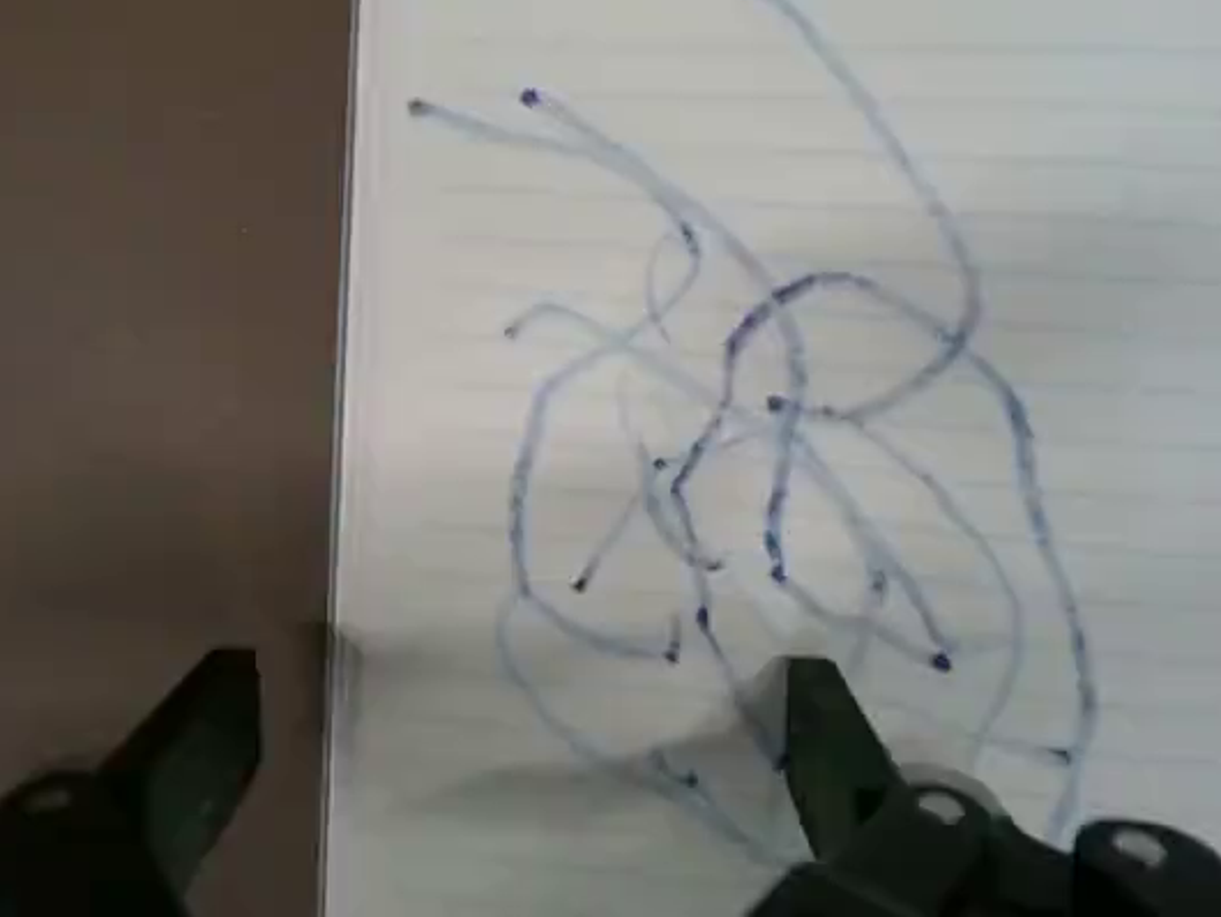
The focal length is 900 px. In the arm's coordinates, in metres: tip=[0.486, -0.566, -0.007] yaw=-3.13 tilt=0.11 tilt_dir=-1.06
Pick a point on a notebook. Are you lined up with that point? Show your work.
Notebook: at (816, 284)
Spot straight below the gripper: (526, 666)
Gap right in the image ≈ 0.047 m
Gap up in the image ≈ 0.064 m
Image right, in the arm's axes = (cos(yaw), sin(yaw)) = (cos(-3.13), sin(-3.13)) = (-1.000, -0.012)
Image up, in the arm's axes = (-sin(yaw), cos(yaw)) = (0.012, -1.000)
Move = gap right × image right + gap up × image up = 0.047 × (-1.000, -0.012) + 0.064 × (0.012, -1.000) = (-0.046, -0.065) m
Target = tip + move = (0.486, -0.566) + (-0.046, -0.065) = (0.440, -0.631) m
Distance to move = √((-0.046)² + (-0.065)²) = 0.080 m
Lined up (within 0.02 m)? 0.080 ≥ 0.02, so no
